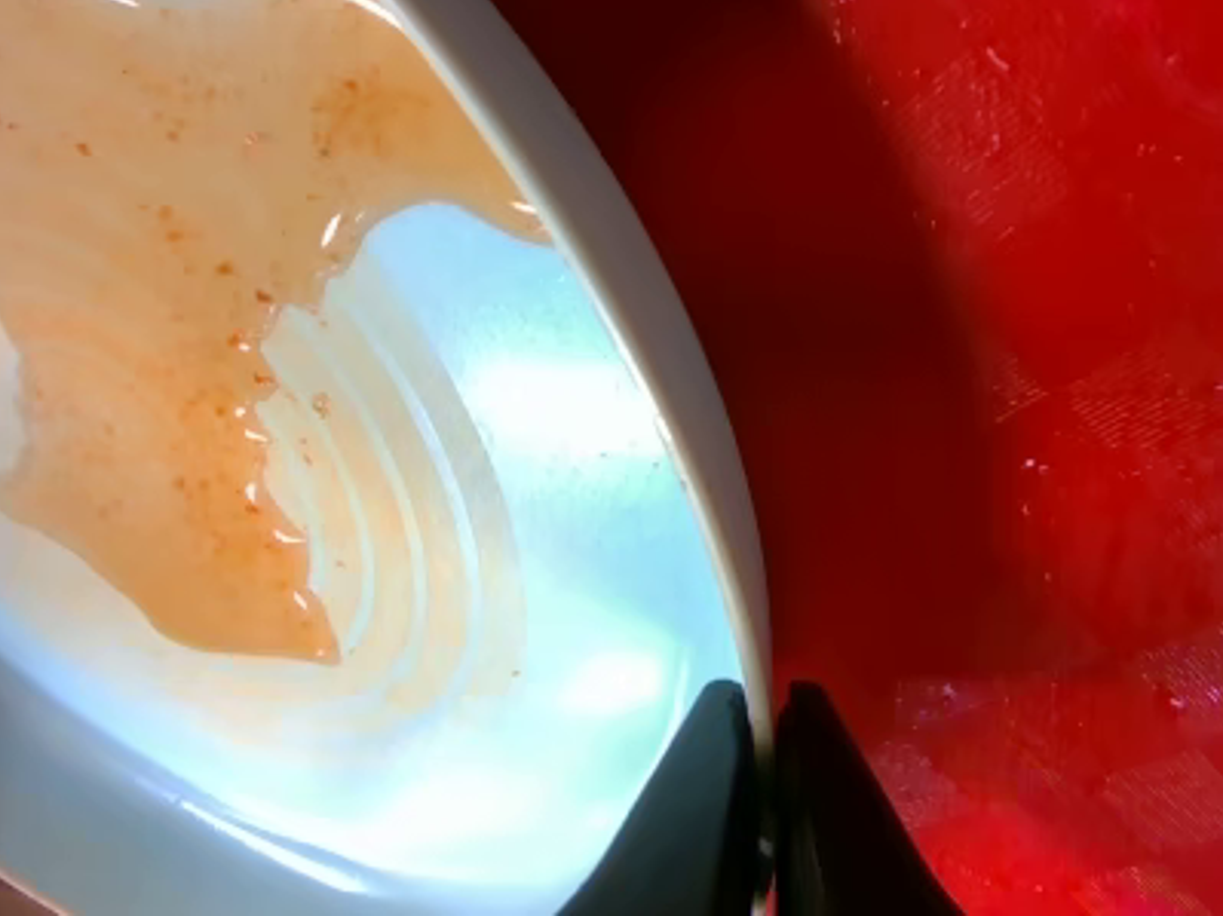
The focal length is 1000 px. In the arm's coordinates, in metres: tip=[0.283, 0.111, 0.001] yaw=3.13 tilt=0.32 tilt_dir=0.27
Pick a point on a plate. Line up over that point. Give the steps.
Plate: at (176, 761)
Going straight down, the gripper lands at: (796, 640)
Error right in the picture ≈ -0.093 m
Error up in the picture ≈ -0.047 m
Picture right, in the arm's axes = (cos(yaw), sin(yaw)) = (cos(3.13), sin(3.13)) = (-1.000, 0.012)
Picture up, in the arm's axes = (-sin(yaw), cos(yaw)) = (-0.012, -1.000)
Move = error right * picture right + error up * picture up = -0.093 * (-1.000, 0.012) + (-0.047) * (-0.012, -1.000) = (0.094, 0.046) m
Goal = tip + move = (0.283, 0.111) + (0.094, 0.046) = (0.377, 0.157) m
Length of the move = sqrt(0.094^2 + 0.046^2) = 0.105 m
Lined up to begin with (within 0.02 m)? 0.105 >= 0.02, so no
